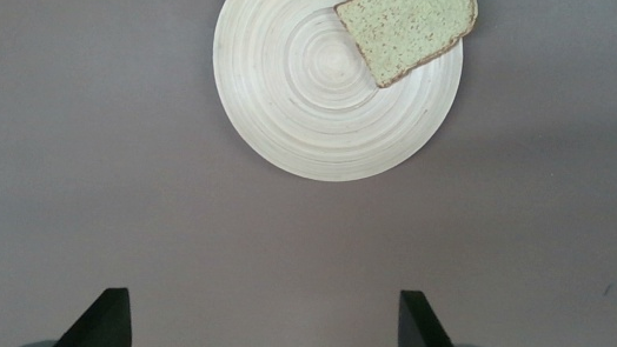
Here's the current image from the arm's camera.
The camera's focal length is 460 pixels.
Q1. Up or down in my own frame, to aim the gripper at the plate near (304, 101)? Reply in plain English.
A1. In gripper coordinates, pointing straight at the plate near (304, 101) requires the gripper to move up.

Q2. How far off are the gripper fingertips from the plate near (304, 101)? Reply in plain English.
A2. The distance from the fingertips to the plate near (304, 101) is 0.446 meters.

